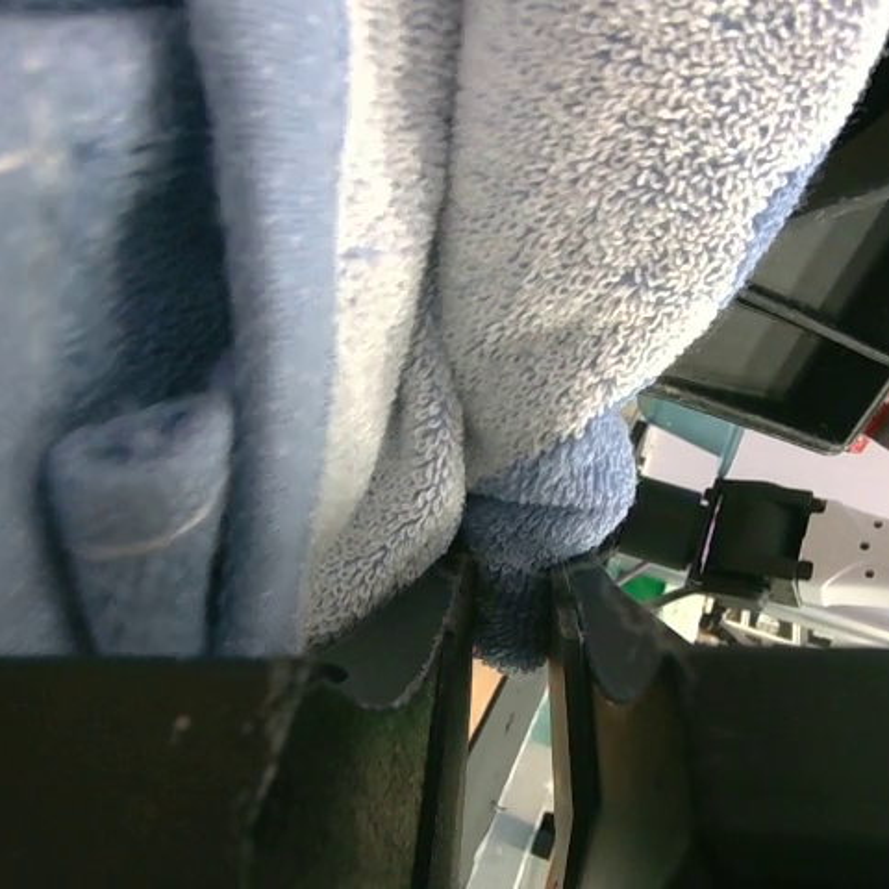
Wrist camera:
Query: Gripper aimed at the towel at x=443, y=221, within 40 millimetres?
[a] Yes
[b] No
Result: b
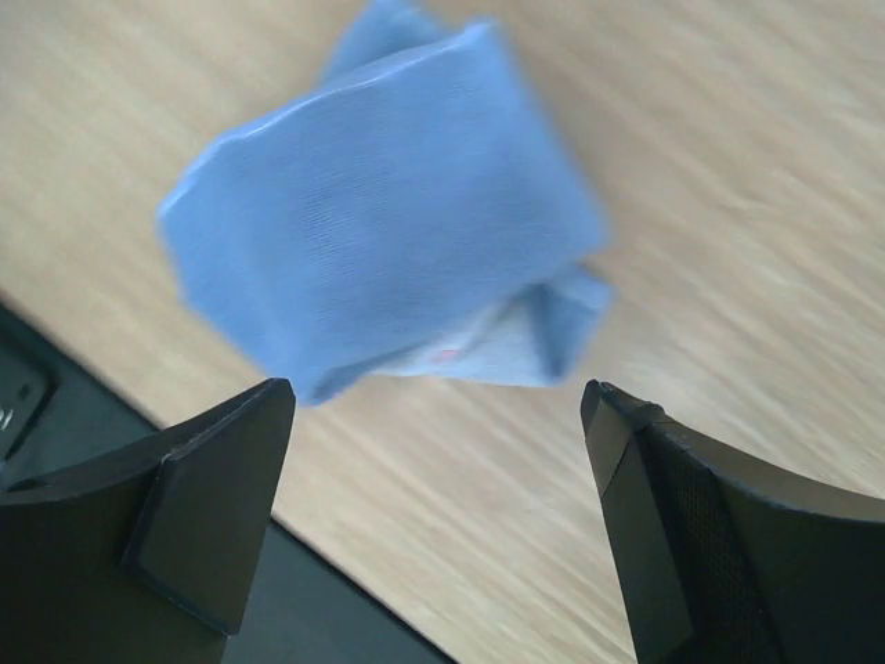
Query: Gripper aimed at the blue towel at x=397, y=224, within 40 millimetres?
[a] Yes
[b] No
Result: a
